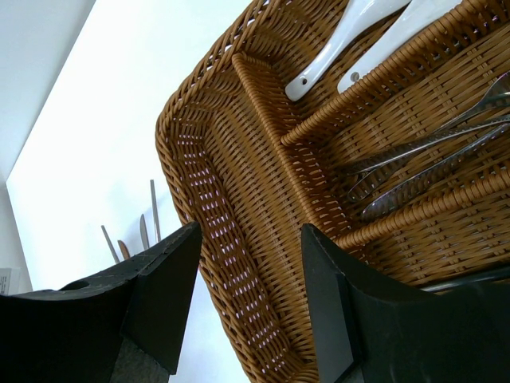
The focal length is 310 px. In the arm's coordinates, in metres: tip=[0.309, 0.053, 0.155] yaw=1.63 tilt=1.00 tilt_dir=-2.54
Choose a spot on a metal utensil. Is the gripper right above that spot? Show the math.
Metal utensil: at (379, 167)
Going straight down, the gripper lands at: (358, 204)
Gap right in the picture ≈ 0.018 m
Gap up in the picture ≈ 0.030 m
Picture right, in the arm's axes = (cos(yaw), sin(yaw)) = (cos(1.63), sin(1.63)) = (-0.059, 0.998)
Picture up, in the arm's axes = (-sin(yaw), cos(yaw)) = (-0.998, -0.059)
Move = gap right × picture right + gap up × picture up = 0.018 × (-0.059, 0.998) + 0.030 × (-0.998, -0.059) = (-0.031, 0.016) m
Target = tip + move = (0.309, 0.053) + (-0.031, 0.016) = (0.278, 0.069) m
Distance to move = √((-0.031)² + 0.016²) = 0.035 m
Lined up (within 0.02 m)? 0.035 ≥ 0.02, so no
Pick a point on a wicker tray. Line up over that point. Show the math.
Wicker tray: at (252, 159)
Going straight down, the gripper lands at: (358, 204)
Gap right in the picture ≈ -0.108 m
Gap up in the picture ≈ 0.037 m
Picture right, in the arm's axes = (cos(yaw), sin(yaw)) = (cos(1.63), sin(1.63)) = (-0.059, 0.998)
Picture up, in the arm's axes = (-sin(yaw), cos(yaw)) = (-0.998, -0.059)
Move = gap right × picture right + gap up × picture up = -0.108 × (-0.059, 0.998) + 0.037 × (-0.998, -0.059) = (-0.031, -0.110) m
Target = tip + move = (0.309, 0.053) + (-0.031, -0.110) = (0.278, -0.057) m
Distance to move = √((-0.031)² + (-0.110)²) = 0.114 m
Lined up already (within 0.02 m)? 0.114 ≥ 0.02, so no
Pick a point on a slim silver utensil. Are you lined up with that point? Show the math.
Slim silver utensil: at (114, 253)
Going straight down, the gripper lands at: (358, 204)
Gap right in the picture ≈ -0.399 m
Gap up in the picture ≈ -0.110 m
Picture right, in the arm's axes = (cos(yaw), sin(yaw)) = (cos(1.63), sin(1.63)) = (-0.059, 0.998)
Picture up, in the arm's axes = (-sin(yaw), cos(yaw)) = (-0.998, -0.059)
Move = gap right × picture right + gap up × picture up = -0.399 × (-0.059, 0.998) + (-0.110) × (-0.998, -0.059) = (0.133, -0.392) m
Target = tip + move = (0.309, 0.053) + (0.133, -0.392) = (0.442, -0.339) m
Distance to move = √(0.133² + (-0.392)²) = 0.414 m
Lined up (within 0.02 m)? 0.414 ≥ 0.02, so no
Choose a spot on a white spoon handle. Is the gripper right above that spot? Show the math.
White spoon handle: at (420, 13)
Going straight down, the gripper lands at: (358, 204)
Gap right in the picture ≈ 0.046 m
Gap up in the picture ≈ 0.129 m
Picture right, in the arm's axes = (cos(yaw), sin(yaw)) = (cos(1.63), sin(1.63)) = (-0.059, 0.998)
Picture up, in the arm's axes = (-sin(yaw), cos(yaw)) = (-0.998, -0.059)
Move = gap right × picture right + gap up × picture up = 0.046 × (-0.059, 0.998) + 0.129 × (-0.998, -0.059) = (-0.131, 0.038) m
Target = tip + move = (0.309, 0.053) + (-0.131, 0.038) = (0.178, 0.091) m
Distance to move = √((-0.131)² + 0.038²) = 0.136 m
Lined up (within 0.02 m)? 0.136 ≥ 0.02, so no
